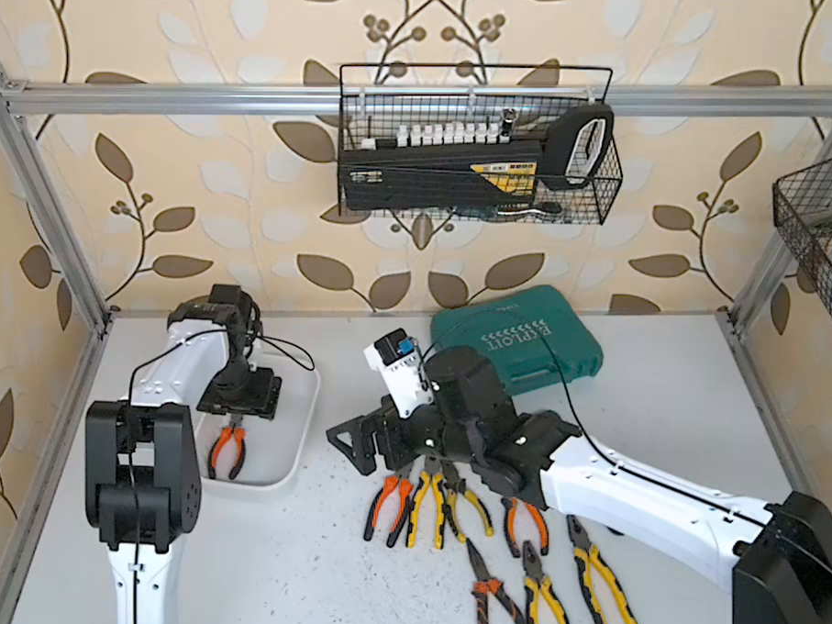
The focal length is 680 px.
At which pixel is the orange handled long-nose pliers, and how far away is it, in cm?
(484, 586), 90.3 cm
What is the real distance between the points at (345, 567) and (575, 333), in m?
0.553
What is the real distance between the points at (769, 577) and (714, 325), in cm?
88.1
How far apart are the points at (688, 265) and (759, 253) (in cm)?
11.7
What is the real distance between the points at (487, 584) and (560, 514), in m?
0.326
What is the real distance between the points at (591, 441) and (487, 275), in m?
0.646
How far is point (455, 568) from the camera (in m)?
0.928
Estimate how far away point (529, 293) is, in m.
1.213
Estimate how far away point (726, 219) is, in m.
1.105
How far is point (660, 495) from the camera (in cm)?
53.7
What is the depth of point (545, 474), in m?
0.601
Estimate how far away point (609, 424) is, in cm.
107.9
